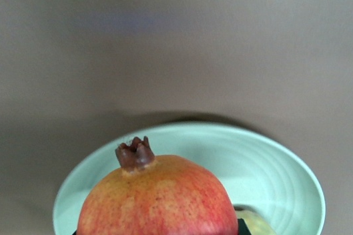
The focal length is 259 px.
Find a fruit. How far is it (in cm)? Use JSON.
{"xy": [156, 226], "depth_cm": 10.2}
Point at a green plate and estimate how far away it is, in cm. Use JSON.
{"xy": [267, 172], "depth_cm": 20.6}
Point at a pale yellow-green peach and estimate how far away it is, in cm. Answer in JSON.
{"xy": [260, 228], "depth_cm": 22.2}
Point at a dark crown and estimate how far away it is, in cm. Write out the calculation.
Position in the image: (134, 153)
Edge pixels: (118, 160), (150, 148)
Size in the image = sqrt((150 - 118)^2 + (160 - 148)^2) = 34 px
True size ≈ 1.6 cm
Distance from the camera = focal length * true size / size in the image = 259 * 1.6 / 34 = 12.2 cm
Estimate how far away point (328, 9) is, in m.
0.152
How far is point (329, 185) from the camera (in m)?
0.225
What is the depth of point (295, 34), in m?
0.159
